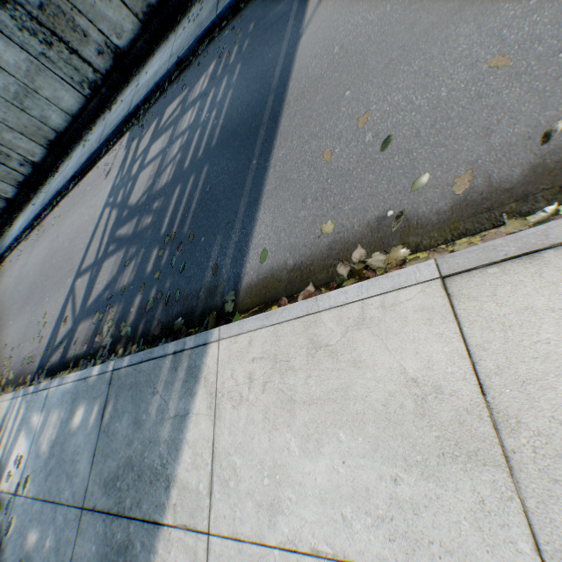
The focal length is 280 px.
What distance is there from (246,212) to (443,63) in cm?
229

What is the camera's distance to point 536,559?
1.07 metres

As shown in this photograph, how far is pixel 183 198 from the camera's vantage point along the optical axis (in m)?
4.47

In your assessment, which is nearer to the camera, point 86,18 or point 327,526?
point 327,526

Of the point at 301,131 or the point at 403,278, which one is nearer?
the point at 403,278

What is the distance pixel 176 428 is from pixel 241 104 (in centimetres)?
457

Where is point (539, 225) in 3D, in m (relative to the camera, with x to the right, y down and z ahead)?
(1.33, -0.29, 1.45)

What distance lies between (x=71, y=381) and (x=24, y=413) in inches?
63.1

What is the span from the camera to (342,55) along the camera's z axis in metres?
3.34

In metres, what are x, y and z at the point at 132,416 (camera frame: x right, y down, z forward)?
(-1.53, 1.40, 2.90)

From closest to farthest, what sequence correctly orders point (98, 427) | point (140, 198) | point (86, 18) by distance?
point (98, 427)
point (140, 198)
point (86, 18)

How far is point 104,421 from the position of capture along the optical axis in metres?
3.17

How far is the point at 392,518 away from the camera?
137 centimetres

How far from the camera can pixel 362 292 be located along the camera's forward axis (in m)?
1.89

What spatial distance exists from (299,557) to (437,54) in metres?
3.88

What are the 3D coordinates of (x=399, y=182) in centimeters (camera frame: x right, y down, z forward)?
(95, -79, 225)

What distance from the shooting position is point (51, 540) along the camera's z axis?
296 centimetres

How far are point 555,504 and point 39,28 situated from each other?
570 inches

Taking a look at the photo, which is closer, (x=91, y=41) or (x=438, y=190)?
(x=438, y=190)

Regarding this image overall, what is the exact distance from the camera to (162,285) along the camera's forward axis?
12.7ft

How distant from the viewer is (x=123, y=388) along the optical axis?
3.18 m

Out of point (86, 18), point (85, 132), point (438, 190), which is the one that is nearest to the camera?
point (438, 190)

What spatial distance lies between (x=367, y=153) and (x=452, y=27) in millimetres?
1319
